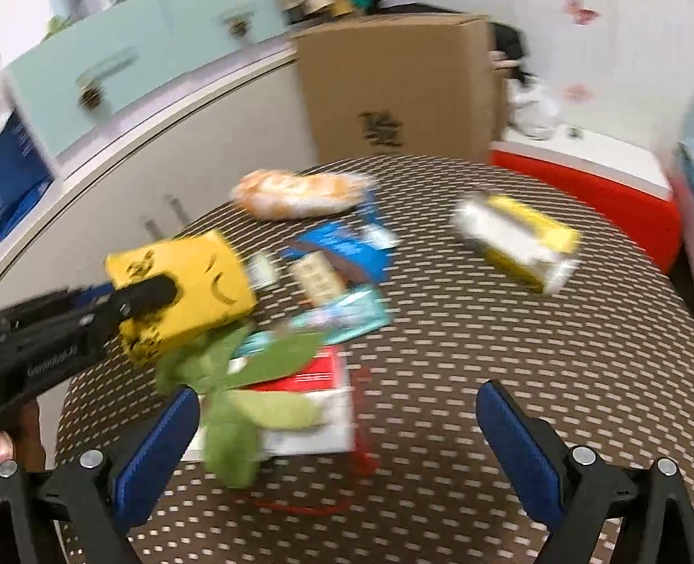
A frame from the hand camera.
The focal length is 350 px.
A string stretched from the surface at [416, 439] to the red low bench at [588, 195] would measure 113 cm.
Of the two, the red low bench at [588, 195] and the surface at [353, 537], the farther is the red low bench at [588, 195].
The surface at [626, 384] is at a depth of 17 cm.
